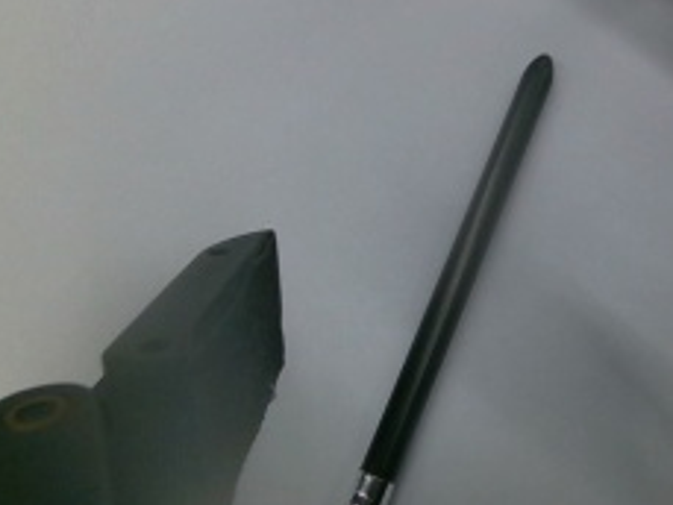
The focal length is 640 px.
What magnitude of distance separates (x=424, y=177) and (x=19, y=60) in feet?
0.388

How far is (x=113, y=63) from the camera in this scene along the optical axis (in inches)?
7.07

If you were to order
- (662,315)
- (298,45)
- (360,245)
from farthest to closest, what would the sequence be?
(298,45)
(360,245)
(662,315)

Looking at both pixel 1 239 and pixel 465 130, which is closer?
pixel 465 130

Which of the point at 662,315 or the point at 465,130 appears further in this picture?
the point at 465,130

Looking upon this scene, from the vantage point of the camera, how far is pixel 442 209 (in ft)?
0.479

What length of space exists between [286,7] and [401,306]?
3.48 inches

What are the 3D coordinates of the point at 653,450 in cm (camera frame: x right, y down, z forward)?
(6.3, 4.0, 12.0)

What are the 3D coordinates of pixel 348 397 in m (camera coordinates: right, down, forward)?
(0.003, 0.031, 0.139)

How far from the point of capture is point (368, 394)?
138mm

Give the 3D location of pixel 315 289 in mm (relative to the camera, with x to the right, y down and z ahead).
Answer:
(-4, 8, 147)

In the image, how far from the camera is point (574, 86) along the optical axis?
0.147 m

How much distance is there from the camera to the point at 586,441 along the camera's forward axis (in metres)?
0.124

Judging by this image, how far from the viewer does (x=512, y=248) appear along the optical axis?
13.9 cm

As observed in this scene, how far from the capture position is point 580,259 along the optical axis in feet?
0.443

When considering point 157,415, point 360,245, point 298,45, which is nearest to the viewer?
point 157,415

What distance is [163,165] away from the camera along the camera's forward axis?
6.55 inches

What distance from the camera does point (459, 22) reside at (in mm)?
160

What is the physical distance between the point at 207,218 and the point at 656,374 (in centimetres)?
10.8

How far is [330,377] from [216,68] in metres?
0.086

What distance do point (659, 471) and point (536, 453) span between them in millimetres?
24

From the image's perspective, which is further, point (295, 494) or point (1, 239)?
point (1, 239)

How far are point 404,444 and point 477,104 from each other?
0.265 feet
